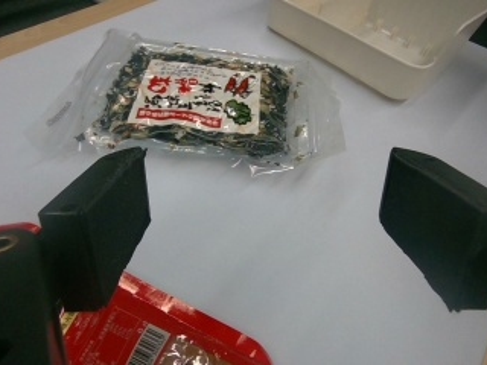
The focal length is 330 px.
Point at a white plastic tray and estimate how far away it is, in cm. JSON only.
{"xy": [391, 41], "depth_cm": 44.8}
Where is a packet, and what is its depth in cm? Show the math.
Pixel: (160, 95)
Endpoints: (69, 87), (338, 121)
Span in pixels = sqrt((338 - 69)**2 + (121 - 87)**2) = 271 px
True span ~ 26.9 cm
Depth = focal length * true span / span in pixels = 330 * 26.9 / 271 = 32.8 cm
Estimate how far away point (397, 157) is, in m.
0.096
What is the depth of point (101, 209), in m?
0.075
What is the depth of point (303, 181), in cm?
29.5
